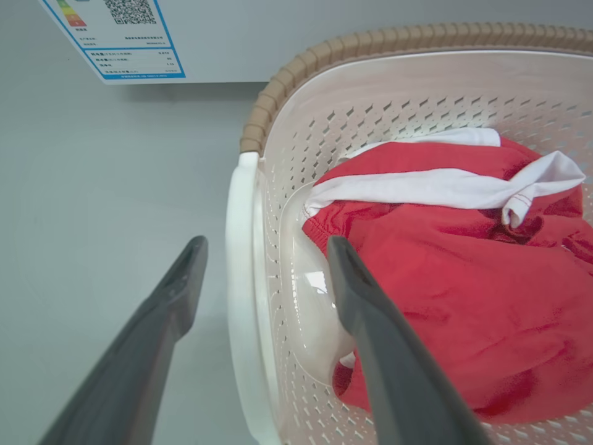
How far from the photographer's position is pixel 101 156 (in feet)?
0.790

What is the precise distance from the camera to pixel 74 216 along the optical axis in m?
0.230

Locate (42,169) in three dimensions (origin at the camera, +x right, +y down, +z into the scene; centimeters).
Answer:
(-21.6, -4.6, 23.5)

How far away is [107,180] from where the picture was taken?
238mm

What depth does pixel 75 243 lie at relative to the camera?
0.734 ft

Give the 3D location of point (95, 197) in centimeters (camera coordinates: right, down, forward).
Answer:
(-16.7, -2.1, 23.5)

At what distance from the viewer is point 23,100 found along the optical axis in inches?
9.54

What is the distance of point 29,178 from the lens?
232 mm

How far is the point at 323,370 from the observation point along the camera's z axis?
0.634ft

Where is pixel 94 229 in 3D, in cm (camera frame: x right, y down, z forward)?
(-16.4, 0.5, 22.8)

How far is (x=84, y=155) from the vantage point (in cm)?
24.1

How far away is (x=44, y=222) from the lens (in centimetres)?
22.6
